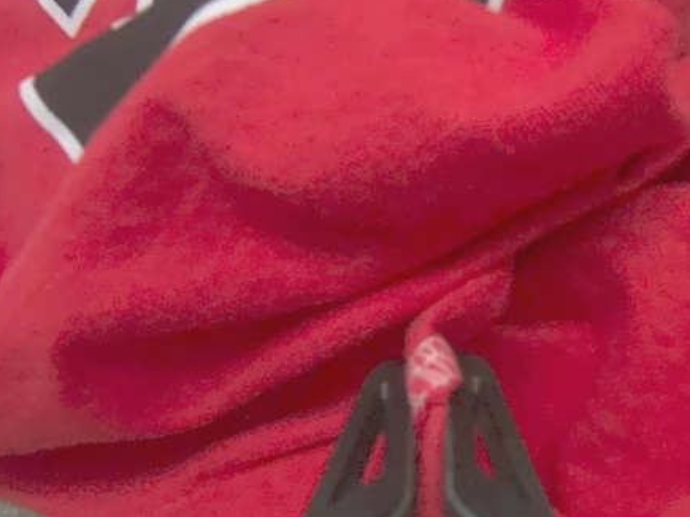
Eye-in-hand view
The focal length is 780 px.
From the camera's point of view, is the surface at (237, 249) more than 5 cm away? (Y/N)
Y
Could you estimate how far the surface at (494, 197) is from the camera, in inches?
3.4 in
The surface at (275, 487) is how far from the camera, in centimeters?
11.2 cm
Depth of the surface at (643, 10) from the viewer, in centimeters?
8.1 cm
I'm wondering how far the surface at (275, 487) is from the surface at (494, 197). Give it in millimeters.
54 mm
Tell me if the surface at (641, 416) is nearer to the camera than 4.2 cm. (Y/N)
N
